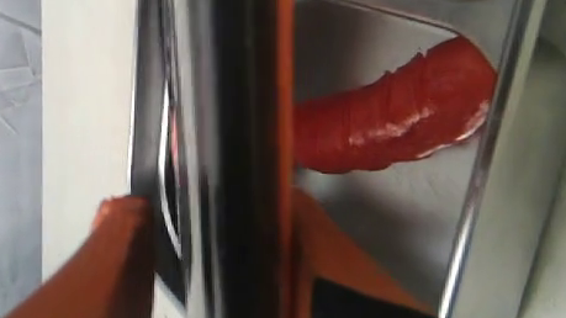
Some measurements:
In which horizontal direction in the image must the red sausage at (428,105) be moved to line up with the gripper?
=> left
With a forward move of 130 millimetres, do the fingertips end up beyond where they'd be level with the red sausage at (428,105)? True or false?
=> True.
